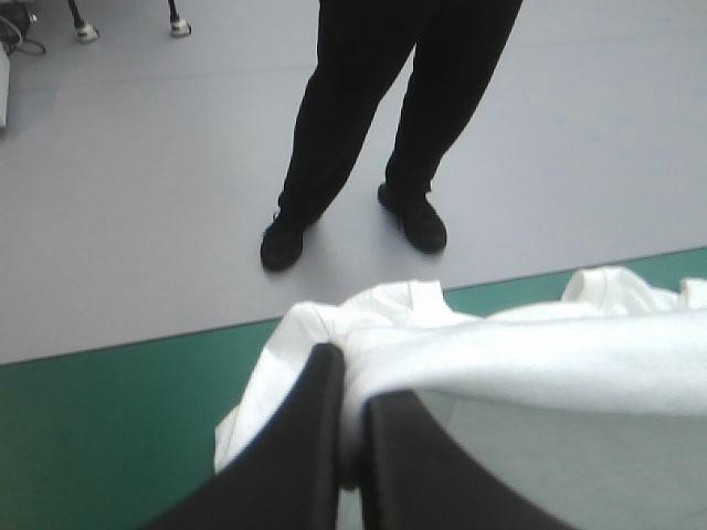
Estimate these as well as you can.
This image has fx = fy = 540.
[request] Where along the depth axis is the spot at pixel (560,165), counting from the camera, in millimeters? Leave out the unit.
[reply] 1699
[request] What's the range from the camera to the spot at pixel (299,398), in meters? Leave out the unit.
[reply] 0.091
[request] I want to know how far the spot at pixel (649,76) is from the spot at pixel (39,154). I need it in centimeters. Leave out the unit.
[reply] 211.9
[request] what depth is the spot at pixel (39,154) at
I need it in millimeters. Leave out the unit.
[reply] 1754
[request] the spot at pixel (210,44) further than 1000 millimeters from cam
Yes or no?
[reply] Yes
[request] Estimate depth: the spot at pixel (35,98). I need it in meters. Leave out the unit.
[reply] 1.942
